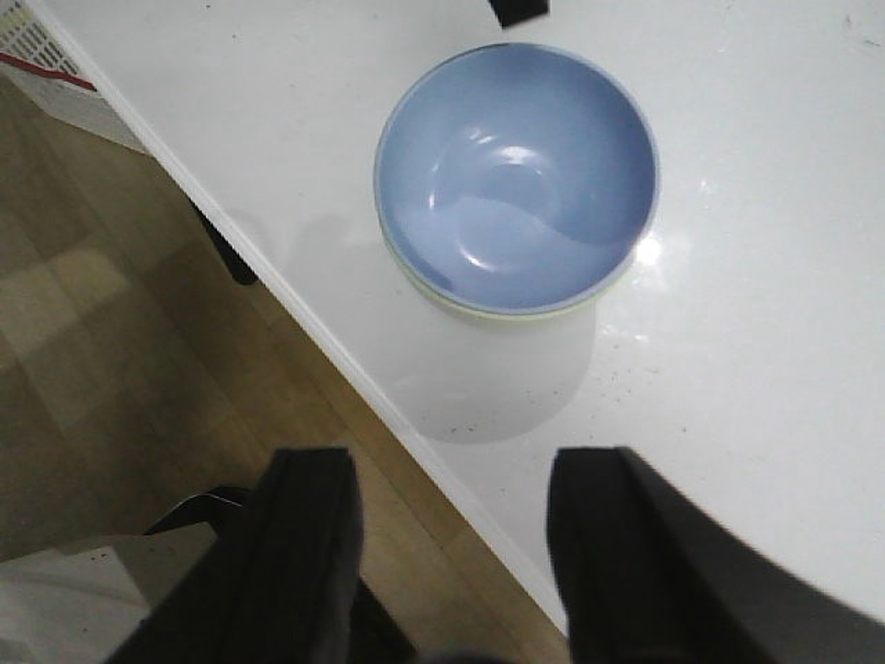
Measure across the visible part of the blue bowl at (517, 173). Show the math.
True size ≈ 13.3 cm
Edges: (375, 179), (656, 179)
Apparent size = 656 - 375 = 281 px
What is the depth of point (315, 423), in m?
1.173
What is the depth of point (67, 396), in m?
1.215
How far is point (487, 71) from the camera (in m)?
0.342
